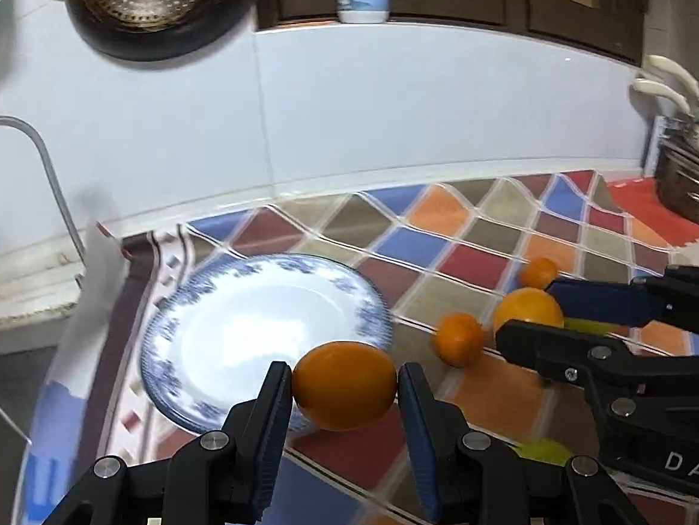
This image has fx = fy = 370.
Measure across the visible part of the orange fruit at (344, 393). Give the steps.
True size ≈ 3.0 cm
Opposite edges: (344, 341), (344, 430)
Apparent size = 430 − 341 = 89 px
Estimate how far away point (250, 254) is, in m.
0.423
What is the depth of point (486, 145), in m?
0.469
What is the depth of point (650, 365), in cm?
8.3
